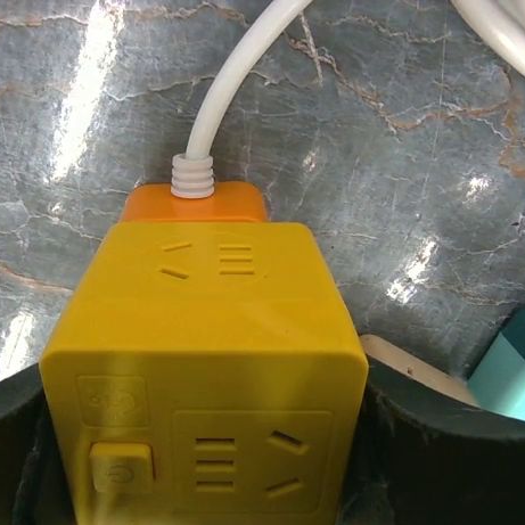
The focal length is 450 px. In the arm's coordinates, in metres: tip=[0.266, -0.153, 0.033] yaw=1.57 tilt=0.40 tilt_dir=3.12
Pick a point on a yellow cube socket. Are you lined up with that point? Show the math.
Yellow cube socket: at (202, 343)
Spot straight below the gripper: (208, 330)
Error right in the image ~ -0.001 m
Error up in the image ~ 0.037 m (measured in the arm's xy plane; from this camera angle, the point appears below the landing spot)
Image right, in the arm's axes = (cos(yaw), sin(yaw)) = (cos(1.57), sin(1.57)) = (0.001, 1.000)
Image up, in the arm's axes = (-sin(yaw), cos(yaw)) = (-1.000, 0.001)
Move = error right * image right + error up * image up = -0.001 * (0.001, 1.000) + 0.037 * (-1.000, 0.001) = (-0.037, -0.001) m
Goal = tip + move = (0.266, -0.153) + (-0.037, -0.001) = (0.229, -0.154) m
Length of the move = sqrt((-0.037)**2 + (-0.001)**2) = 0.037 m
Lined up (within 0.02 m)? 0.037 >= 0.02, so no
